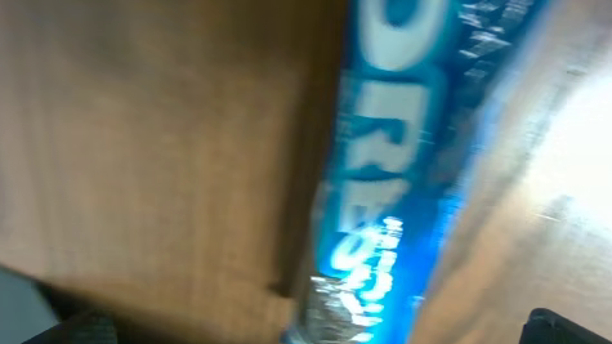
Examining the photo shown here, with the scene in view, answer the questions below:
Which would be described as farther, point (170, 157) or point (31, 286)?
point (31, 286)

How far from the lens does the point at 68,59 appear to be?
158mm

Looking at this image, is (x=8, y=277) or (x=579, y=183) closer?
(x=579, y=183)

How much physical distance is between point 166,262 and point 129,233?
2.2cm

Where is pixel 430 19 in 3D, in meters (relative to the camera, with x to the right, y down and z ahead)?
(0.024, -0.029, 0.080)

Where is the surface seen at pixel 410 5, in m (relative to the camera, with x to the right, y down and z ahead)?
(0.020, -0.032, 0.080)

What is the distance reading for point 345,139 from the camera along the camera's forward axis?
9.8 centimetres

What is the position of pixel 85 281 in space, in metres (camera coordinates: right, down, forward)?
(-0.119, 0.059, 0.226)

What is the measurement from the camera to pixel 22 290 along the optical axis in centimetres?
24.5

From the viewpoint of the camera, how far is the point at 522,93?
11.9cm

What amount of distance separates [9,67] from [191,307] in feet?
0.43

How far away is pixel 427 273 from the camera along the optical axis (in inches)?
5.04

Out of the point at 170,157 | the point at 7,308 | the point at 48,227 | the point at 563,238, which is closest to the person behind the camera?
the point at 563,238

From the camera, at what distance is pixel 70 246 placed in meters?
0.21

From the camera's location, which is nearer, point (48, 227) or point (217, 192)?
point (217, 192)

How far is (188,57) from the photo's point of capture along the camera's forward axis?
0.14 m

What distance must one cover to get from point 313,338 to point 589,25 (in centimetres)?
11.9

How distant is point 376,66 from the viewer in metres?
0.09

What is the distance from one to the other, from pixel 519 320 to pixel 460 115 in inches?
4.35

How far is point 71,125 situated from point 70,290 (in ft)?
0.36

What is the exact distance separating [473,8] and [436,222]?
5.6cm

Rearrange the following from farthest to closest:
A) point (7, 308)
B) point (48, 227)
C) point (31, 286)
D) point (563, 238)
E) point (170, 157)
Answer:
point (7, 308), point (31, 286), point (48, 227), point (170, 157), point (563, 238)

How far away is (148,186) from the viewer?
7.02 inches
